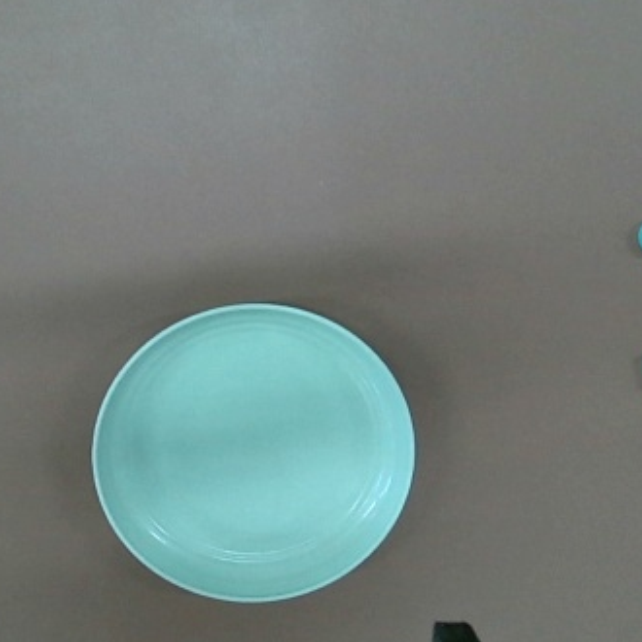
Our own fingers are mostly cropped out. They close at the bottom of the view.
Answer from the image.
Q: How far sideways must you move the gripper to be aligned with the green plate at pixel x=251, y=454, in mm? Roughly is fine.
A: Looks like 4 mm right.
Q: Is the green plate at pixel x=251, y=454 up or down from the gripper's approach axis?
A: Move down.
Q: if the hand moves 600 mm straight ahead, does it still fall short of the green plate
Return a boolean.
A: false
